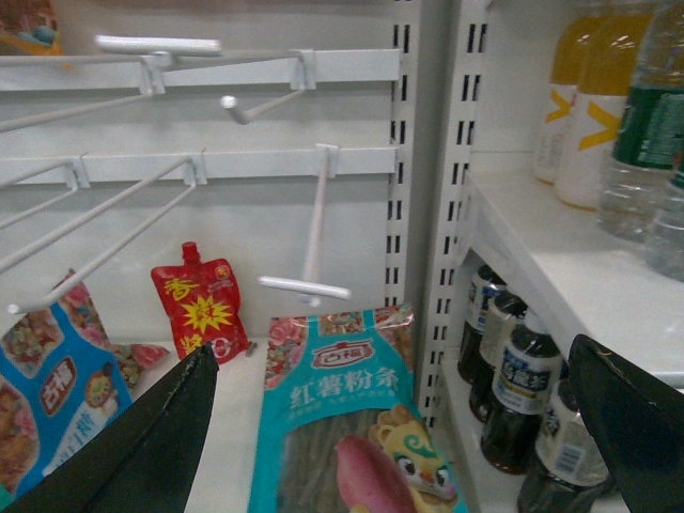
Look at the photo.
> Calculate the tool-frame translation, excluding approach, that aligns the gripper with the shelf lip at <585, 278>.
right 159mm, down 92mm
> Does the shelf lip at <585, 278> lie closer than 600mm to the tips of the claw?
yes
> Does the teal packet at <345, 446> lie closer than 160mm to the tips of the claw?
no
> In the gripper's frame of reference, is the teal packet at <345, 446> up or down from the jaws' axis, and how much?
down 285mm
